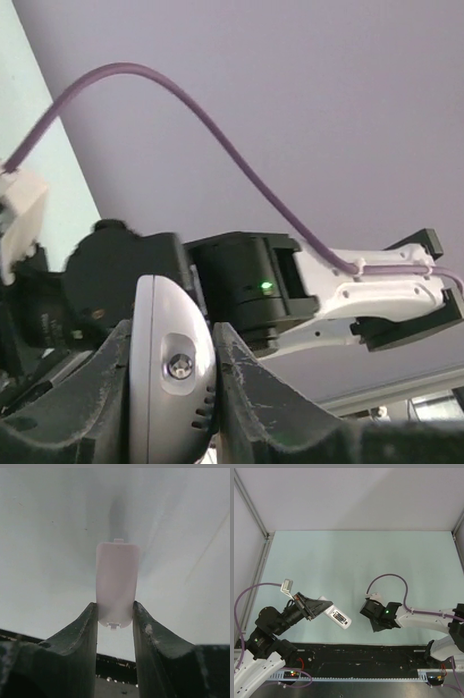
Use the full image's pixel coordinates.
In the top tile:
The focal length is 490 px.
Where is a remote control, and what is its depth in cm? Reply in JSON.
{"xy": [169, 386], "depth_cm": 10.2}
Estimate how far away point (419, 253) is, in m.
0.444
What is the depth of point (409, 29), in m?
0.713
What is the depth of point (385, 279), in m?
0.404
